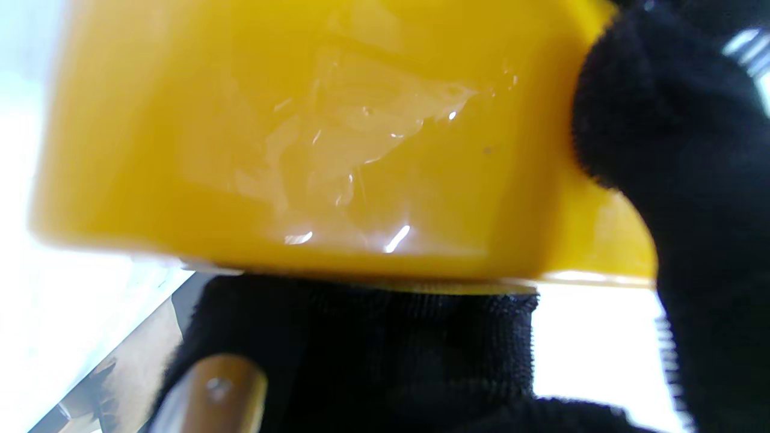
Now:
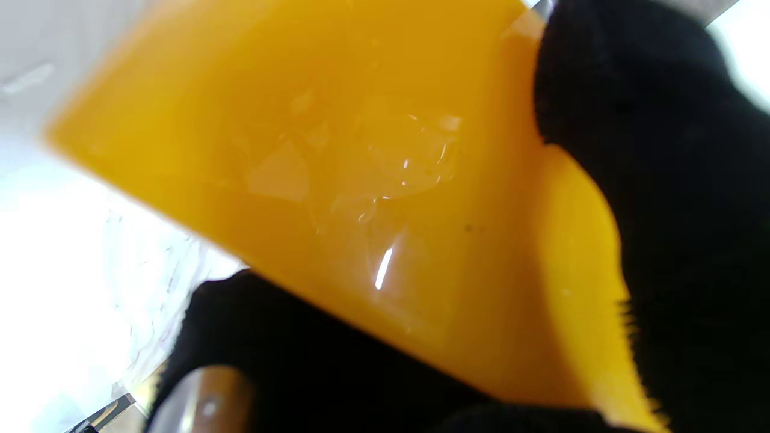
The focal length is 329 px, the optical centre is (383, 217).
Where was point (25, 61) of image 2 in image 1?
out of view
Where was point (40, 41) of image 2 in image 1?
out of view
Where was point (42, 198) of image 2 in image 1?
out of view
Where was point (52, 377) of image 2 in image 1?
out of view
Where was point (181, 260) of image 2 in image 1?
[6, 327]
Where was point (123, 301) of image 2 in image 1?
out of view
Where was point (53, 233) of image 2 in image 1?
out of view
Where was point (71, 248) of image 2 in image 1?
out of view
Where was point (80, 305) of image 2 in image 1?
out of view
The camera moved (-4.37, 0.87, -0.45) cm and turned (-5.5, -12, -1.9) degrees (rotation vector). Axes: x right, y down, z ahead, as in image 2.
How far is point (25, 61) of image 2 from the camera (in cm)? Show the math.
In image 1: out of view, so can't triangulate
Estimated depth ≈ 10.6 cm
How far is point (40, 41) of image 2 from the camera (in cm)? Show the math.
In image 1: out of view, so can't triangulate
Estimated depth ≈ 10.4 cm
